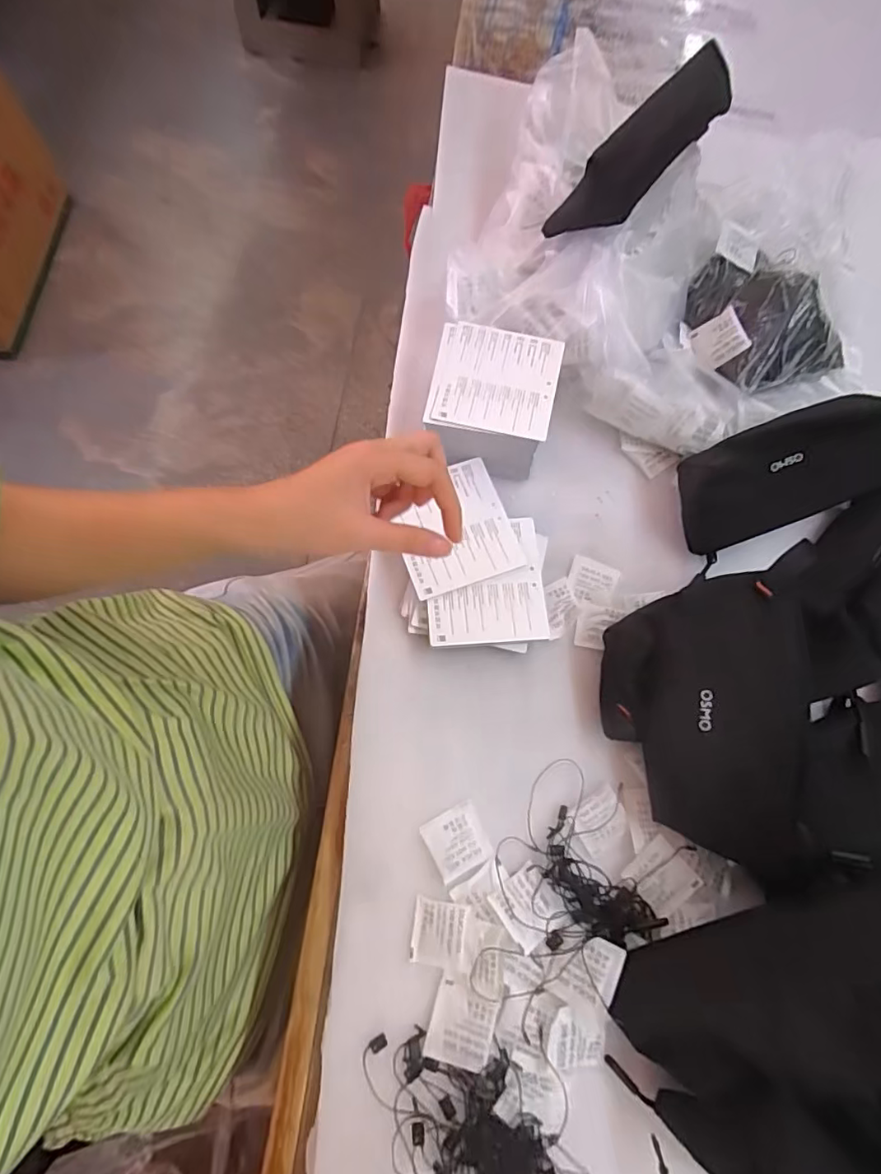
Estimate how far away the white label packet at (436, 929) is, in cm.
35.8
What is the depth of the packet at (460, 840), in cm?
37.5
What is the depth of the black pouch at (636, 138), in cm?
47.2
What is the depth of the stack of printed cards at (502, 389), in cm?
44.2
